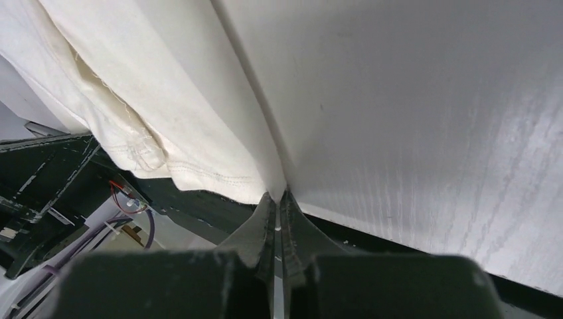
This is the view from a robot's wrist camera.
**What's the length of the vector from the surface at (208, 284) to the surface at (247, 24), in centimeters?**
approx. 7.4 centimeters

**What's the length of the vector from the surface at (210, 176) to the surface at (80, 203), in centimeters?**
approx. 31.7 centimeters

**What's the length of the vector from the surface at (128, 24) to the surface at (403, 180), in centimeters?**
approx. 12.2 centimeters

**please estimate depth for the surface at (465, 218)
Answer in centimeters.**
approx. 9.3 centimeters

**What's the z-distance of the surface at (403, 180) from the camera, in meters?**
approx. 0.096 meters

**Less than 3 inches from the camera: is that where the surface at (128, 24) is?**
no

